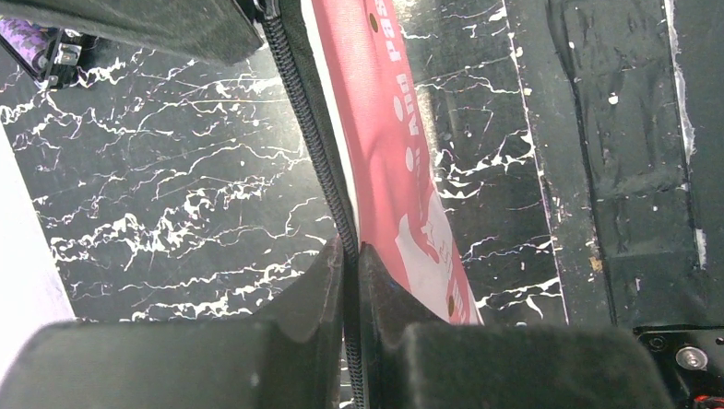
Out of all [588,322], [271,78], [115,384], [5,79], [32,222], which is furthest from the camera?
[32,222]

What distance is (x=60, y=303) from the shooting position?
61.9 centimetres

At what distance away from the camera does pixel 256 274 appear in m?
0.468

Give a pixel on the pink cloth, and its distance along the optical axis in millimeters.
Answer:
(388, 161), 158 millimeters

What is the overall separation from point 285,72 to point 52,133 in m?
0.595

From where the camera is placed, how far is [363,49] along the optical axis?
146 mm

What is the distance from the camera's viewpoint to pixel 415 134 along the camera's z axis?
0.203 meters

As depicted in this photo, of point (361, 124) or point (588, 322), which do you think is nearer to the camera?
point (361, 124)

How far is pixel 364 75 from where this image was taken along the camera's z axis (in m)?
0.145

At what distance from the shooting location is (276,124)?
41.1 centimetres

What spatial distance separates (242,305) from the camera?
0.488 metres

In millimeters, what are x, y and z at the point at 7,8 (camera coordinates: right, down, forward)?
(-83, -46, 91)

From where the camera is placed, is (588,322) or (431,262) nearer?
(431,262)

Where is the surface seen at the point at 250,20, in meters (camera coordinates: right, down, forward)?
(-0.033, -0.054, 0.117)

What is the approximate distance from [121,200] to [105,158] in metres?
0.058

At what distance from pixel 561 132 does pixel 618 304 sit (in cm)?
15.4

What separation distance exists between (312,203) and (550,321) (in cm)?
25.1

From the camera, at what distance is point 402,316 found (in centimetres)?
8.0
